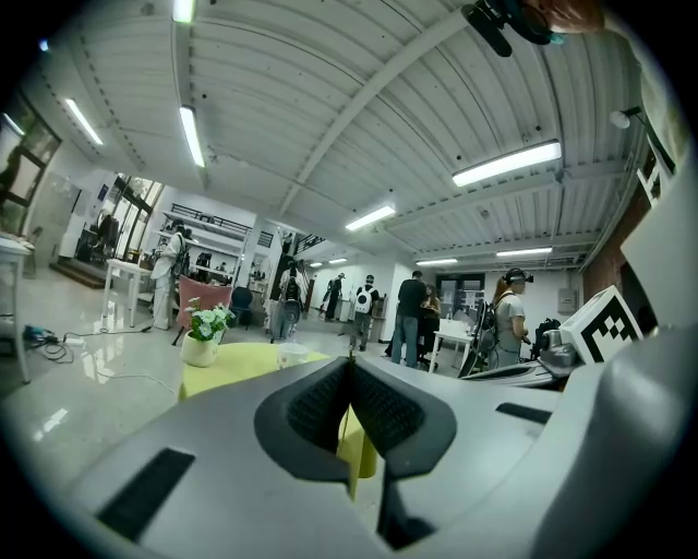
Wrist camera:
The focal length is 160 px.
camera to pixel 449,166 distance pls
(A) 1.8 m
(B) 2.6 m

(A) 1.8 m

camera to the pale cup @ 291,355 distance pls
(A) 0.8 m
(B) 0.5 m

(B) 0.5 m

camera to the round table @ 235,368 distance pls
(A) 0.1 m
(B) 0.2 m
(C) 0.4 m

(C) 0.4 m

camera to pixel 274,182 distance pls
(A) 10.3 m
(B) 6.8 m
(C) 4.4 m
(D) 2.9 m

(D) 2.9 m

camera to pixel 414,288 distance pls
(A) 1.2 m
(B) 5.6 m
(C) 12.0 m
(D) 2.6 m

(D) 2.6 m

